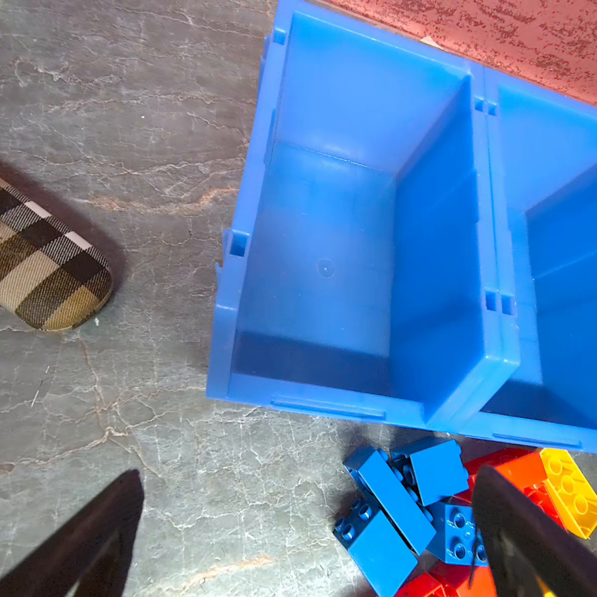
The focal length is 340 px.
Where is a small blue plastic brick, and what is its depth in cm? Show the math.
Pixel: (378, 550)
Opposite edges: (355, 562), (397, 532)
Size in pixels = sqrt((397 - 355)^2 + (562 - 532)^2) = 52 px
Physical size ≈ 3.2 cm
Depth = focal length * physical size / size in pixels = 340 * 3.2 / 52 = 20.9 cm
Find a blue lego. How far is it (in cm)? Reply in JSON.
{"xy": [451, 546], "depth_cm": 21.6}
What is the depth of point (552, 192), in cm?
33.1
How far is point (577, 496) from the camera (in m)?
0.266
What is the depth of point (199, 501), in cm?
22.6
